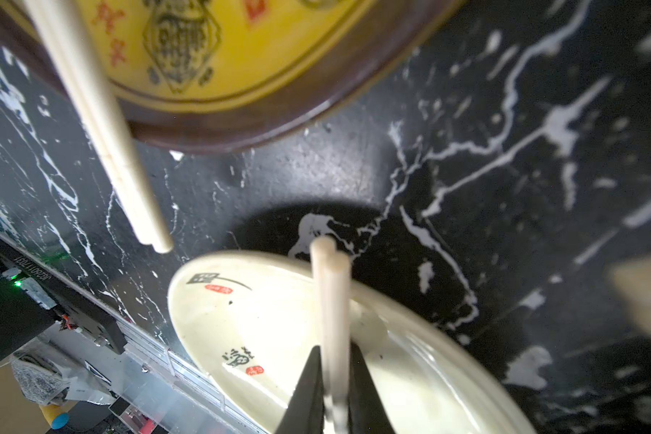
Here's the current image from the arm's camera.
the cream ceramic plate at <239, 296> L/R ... left
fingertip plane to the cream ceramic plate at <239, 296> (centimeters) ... 2
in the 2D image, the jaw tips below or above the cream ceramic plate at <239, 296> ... below
